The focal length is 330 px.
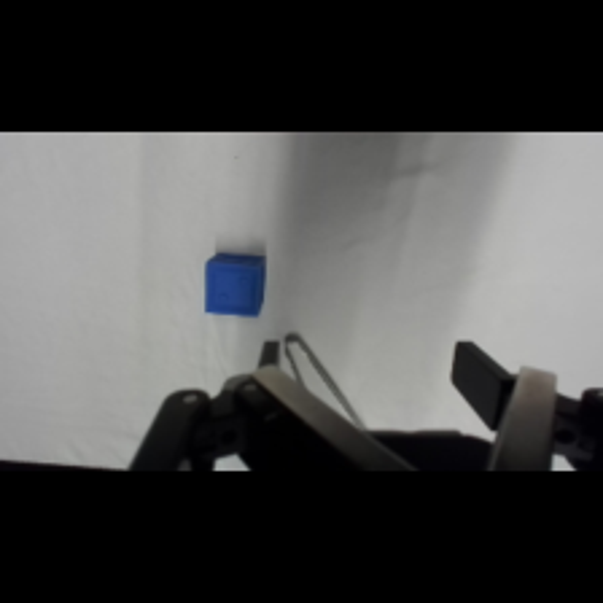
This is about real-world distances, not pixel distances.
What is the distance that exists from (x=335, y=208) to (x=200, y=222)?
0.497 feet

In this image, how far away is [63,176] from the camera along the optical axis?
0.346 metres

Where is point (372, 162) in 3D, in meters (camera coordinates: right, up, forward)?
(0.076, 0.155, 0.351)

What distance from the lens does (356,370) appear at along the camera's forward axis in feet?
1.399

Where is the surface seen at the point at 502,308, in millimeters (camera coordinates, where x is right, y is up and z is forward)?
(249, -3, 406)

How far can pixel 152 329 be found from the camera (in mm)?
401

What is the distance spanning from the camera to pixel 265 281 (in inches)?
15.06

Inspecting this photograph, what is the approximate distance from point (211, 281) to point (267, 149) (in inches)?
5.99

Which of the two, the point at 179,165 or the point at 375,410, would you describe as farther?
the point at 375,410

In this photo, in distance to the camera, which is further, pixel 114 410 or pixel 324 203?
pixel 114 410

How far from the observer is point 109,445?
1.483 feet

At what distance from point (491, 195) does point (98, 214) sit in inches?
17.22

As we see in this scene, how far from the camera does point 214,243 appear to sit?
372mm

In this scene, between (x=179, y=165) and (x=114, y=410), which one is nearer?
(x=179, y=165)

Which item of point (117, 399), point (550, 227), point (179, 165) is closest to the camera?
point (179, 165)

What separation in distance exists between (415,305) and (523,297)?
0.134m

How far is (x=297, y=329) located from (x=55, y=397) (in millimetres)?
331

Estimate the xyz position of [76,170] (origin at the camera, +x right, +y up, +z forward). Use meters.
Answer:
(-0.240, 0.143, 0.345)

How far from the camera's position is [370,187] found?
0.359 metres

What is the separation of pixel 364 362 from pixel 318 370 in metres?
0.060

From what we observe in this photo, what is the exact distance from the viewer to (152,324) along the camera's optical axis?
15.72 inches

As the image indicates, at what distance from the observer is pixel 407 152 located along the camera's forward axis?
13.75 inches

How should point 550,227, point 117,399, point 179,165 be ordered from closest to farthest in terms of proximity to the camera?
1. point 179,165
2. point 550,227
3. point 117,399
